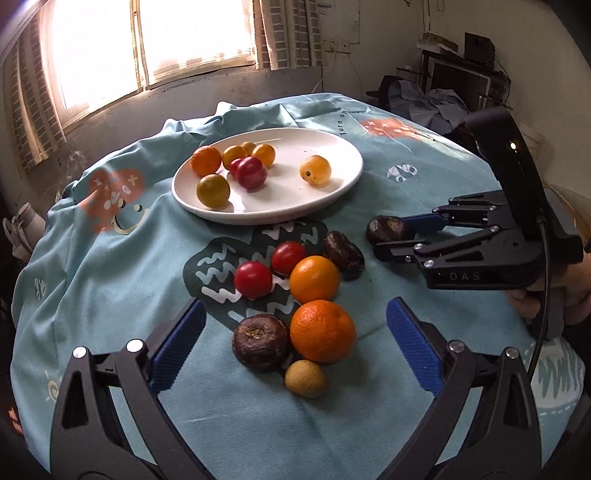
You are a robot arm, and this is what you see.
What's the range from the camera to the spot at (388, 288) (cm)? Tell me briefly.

18cm.

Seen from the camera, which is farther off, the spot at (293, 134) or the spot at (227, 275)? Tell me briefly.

That's the spot at (293, 134).

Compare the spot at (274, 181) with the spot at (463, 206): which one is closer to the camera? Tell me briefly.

The spot at (463, 206), I think.

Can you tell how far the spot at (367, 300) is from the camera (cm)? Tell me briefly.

It's about 18cm away.

